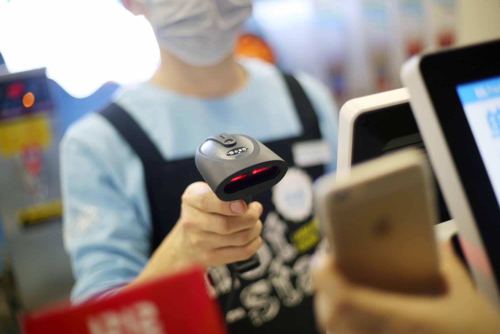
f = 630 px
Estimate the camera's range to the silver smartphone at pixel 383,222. 56.6cm.
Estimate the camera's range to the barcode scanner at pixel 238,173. 66.8cm.
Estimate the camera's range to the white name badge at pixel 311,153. 110.0cm.
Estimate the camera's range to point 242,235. 73.9cm.
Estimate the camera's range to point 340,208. 55.3cm.
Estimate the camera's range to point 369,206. 56.0cm.
